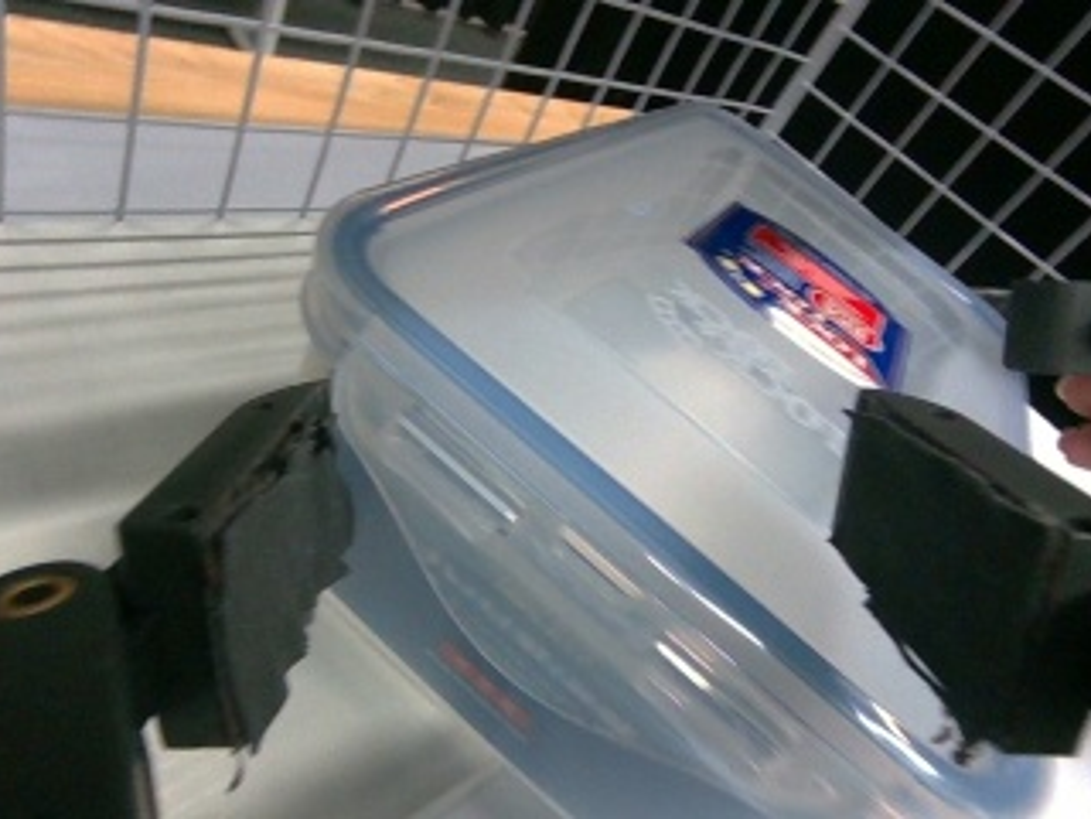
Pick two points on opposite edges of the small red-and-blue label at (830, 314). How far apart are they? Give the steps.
True size ≈ 5.2 cm
Edge pixels: (713, 223), (902, 370)
Apparent size = √((902 - 713)² + (370 - 223)²) = 239 px
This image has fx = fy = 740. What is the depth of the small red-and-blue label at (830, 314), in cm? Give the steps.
Depth = focal length × true size / apparent size = 740 × 5.2 / 239 = 16.1 cm
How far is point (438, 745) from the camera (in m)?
0.14
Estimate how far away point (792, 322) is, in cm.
15.1
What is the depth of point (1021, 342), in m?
0.20
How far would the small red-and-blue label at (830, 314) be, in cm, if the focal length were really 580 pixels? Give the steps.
Depth = focal length × true size / apparent size = 580 × 5.2 / 239 = 12.6 cm
